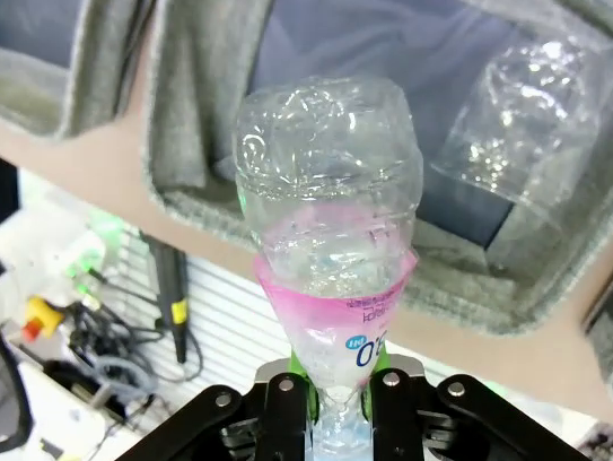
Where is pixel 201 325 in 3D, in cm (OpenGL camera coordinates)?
(-17.1, -15.4, -64.6)

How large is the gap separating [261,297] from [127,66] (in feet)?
1.227

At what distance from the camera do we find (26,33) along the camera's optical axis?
31.6cm

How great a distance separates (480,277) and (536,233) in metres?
0.054

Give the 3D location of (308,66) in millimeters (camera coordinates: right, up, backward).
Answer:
(1, 113, -271)

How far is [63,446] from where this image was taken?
2.495 ft

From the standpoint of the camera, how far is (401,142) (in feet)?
0.290

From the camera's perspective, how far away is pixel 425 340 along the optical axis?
35.9cm

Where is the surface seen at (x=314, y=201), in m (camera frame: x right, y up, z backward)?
(0.002, 0.006, -0.089)

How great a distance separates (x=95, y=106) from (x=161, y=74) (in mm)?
98

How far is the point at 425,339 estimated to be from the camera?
14.08 inches

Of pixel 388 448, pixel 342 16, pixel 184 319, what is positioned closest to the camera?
pixel 388 448

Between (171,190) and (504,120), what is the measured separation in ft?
0.756

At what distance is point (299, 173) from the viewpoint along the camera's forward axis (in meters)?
0.089

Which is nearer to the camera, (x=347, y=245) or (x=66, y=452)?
(x=347, y=245)

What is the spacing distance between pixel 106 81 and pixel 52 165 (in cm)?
16.7

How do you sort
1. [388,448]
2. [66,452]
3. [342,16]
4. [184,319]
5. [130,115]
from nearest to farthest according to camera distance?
[388,448] → [342,16] → [130,115] → [184,319] → [66,452]

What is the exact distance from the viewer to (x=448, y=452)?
3.69 inches

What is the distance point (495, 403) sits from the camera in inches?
3.62

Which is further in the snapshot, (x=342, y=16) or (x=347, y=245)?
(x=342, y=16)

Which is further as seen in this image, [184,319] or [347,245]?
[184,319]

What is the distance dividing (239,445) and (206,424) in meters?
0.013

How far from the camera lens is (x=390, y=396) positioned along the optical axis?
0.099m
